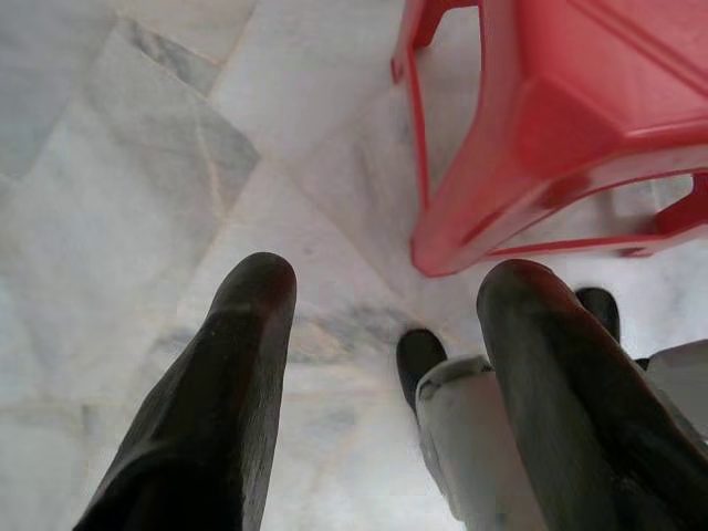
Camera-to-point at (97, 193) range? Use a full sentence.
In this image, the depth of the point at (97, 193) is roughly 69.8 cm.
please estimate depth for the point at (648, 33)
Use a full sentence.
From where the picture was taken, the point at (648, 33) is about 17.9 cm away.
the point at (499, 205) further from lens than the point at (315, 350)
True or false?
false
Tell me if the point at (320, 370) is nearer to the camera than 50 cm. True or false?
false
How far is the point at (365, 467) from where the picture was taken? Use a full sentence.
Looking through the camera, the point at (365, 467) is about 64.2 cm away.
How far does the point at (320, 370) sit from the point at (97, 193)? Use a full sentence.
Measured in 3D, the distance from the point at (97, 193) to the point at (320, 370) is 44.2 cm.
